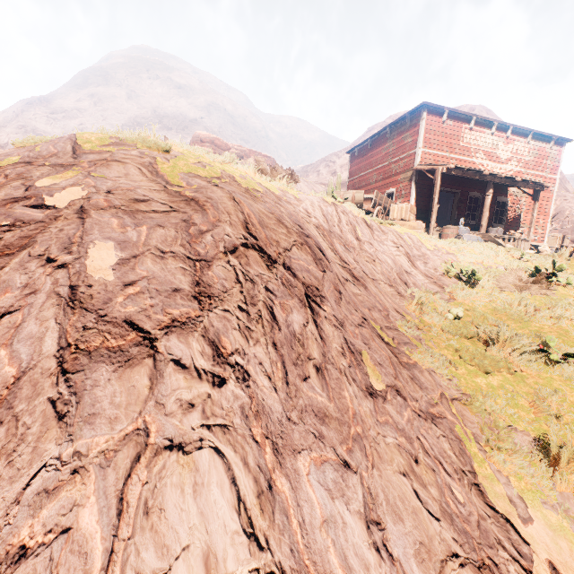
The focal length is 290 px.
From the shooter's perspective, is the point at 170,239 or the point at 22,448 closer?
the point at 22,448

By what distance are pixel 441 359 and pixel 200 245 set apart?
3187mm

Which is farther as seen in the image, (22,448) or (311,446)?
(311,446)

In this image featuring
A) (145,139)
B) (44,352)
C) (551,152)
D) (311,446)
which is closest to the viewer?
(44,352)

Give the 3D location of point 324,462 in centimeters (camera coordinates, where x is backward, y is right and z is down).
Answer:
(-178, 23, 109)

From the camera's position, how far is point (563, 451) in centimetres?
246

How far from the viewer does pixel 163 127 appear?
73.4m

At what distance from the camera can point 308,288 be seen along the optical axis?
9.89ft

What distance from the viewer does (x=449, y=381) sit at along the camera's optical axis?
11.4 feet

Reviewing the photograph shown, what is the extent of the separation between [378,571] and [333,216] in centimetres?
573

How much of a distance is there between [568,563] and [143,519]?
292 cm

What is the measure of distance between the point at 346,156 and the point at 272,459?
65674 millimetres

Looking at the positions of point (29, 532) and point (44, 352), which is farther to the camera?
point (44, 352)

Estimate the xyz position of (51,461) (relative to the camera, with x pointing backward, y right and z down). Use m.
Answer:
(-1.19, -0.98, 0.73)

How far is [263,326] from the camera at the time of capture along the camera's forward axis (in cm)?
220

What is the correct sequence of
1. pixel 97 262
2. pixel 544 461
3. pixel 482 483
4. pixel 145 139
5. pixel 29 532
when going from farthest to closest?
pixel 145 139 → pixel 544 461 → pixel 482 483 → pixel 97 262 → pixel 29 532

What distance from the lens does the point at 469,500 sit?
224 cm

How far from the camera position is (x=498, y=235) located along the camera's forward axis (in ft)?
47.2

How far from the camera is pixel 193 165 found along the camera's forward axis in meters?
4.19

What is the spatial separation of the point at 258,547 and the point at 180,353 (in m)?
1.01

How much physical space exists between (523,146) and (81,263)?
22.2m

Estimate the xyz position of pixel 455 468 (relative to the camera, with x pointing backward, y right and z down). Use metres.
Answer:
(-2.43, 1.42, 1.54)

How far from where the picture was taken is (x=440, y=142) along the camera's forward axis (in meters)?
15.0
